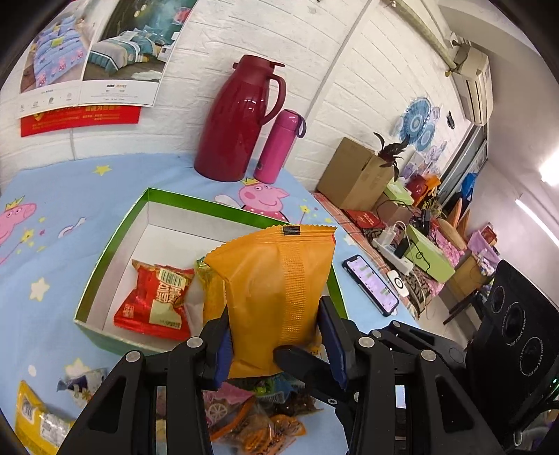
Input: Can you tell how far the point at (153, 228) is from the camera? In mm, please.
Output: ~293 mm
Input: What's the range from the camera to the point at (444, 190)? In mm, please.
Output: ~1863 mm
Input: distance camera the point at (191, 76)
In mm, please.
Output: ~348 mm
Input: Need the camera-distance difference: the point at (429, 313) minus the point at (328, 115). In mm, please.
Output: ~1027 mm
